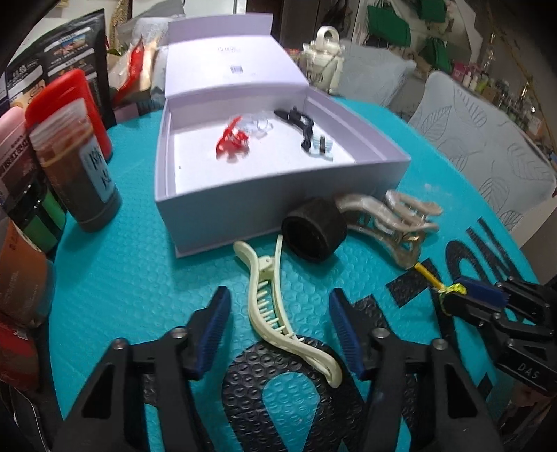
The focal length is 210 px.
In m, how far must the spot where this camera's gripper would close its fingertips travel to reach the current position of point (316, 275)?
0.036

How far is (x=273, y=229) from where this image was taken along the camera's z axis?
0.168 meters

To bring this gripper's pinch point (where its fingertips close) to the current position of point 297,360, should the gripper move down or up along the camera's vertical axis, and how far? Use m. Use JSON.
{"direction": "down", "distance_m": 0.043}

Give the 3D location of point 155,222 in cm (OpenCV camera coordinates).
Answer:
(-10.7, -1.1, 16.5)

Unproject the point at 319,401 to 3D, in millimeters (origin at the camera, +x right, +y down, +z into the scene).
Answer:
(26, 102, 100)

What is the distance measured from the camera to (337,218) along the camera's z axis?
0.135 meters

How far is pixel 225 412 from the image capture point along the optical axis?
91 millimetres

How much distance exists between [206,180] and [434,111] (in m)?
0.580

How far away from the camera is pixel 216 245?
0.156 meters

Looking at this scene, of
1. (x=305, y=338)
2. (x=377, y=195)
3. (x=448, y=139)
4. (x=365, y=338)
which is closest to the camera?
(x=365, y=338)

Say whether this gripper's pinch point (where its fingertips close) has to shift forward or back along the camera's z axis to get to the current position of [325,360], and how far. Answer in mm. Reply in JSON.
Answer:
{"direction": "back", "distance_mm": 28}

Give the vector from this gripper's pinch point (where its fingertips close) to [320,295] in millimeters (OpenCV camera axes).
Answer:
(30, 7, 12)

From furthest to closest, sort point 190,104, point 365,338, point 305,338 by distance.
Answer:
point 190,104, point 305,338, point 365,338

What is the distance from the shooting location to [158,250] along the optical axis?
150 millimetres

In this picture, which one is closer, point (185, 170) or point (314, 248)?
point (314, 248)

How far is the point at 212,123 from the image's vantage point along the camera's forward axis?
27.2 cm

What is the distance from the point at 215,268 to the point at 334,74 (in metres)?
0.496

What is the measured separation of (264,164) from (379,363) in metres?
0.209

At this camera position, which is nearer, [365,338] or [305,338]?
[365,338]

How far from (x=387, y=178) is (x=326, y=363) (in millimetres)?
164

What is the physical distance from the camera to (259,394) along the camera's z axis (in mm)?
101

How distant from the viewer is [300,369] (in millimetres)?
112

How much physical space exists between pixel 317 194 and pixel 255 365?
0.411 ft

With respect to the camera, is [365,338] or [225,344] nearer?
[365,338]

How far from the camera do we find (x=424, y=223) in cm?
15.1

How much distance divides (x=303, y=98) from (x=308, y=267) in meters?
0.286

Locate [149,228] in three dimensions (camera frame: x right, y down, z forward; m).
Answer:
(-0.111, -0.006, 0.161)
